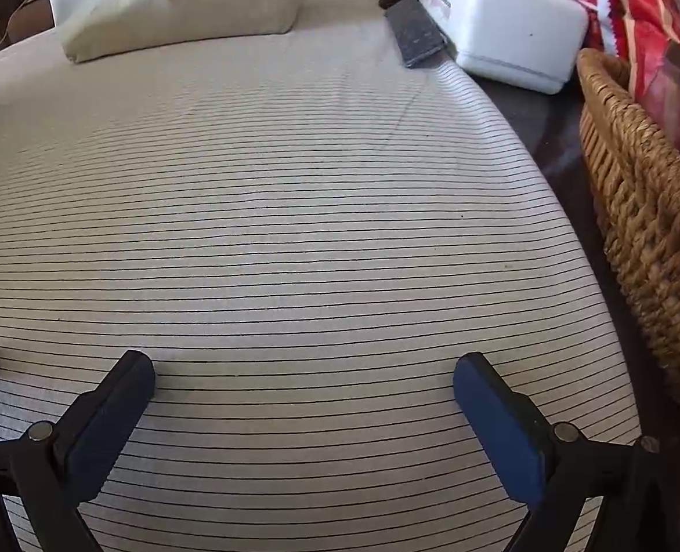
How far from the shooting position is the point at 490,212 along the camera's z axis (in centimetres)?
16.2

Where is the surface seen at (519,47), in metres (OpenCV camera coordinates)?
(0.147, -0.173, 0.212)

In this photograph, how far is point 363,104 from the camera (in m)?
0.204

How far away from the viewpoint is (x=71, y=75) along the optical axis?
22.7 cm

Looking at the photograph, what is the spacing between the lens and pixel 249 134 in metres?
0.179

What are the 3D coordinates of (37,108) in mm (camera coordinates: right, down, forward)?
(-253, -140, 196)

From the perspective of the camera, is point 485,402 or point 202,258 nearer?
point 485,402

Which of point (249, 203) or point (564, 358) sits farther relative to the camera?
point (249, 203)

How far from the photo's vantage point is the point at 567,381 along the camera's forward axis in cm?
11.8

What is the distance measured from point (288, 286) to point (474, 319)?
0.072 m

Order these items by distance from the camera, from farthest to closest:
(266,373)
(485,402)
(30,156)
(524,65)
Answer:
(524,65) > (30,156) > (266,373) > (485,402)

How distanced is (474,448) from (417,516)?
29 mm

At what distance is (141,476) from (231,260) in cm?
8.7

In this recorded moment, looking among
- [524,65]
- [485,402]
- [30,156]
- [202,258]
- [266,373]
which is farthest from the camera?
[524,65]

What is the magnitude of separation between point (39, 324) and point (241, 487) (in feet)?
0.344

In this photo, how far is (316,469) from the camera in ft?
0.320

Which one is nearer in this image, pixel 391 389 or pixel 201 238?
pixel 391 389

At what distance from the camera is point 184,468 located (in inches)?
3.62

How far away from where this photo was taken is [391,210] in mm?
156

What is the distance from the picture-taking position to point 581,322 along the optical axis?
0.131m

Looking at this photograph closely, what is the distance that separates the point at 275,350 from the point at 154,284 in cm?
5.5

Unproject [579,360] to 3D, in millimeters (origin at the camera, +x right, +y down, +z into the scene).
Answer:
(100, 37, 122)

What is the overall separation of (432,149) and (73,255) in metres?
0.190
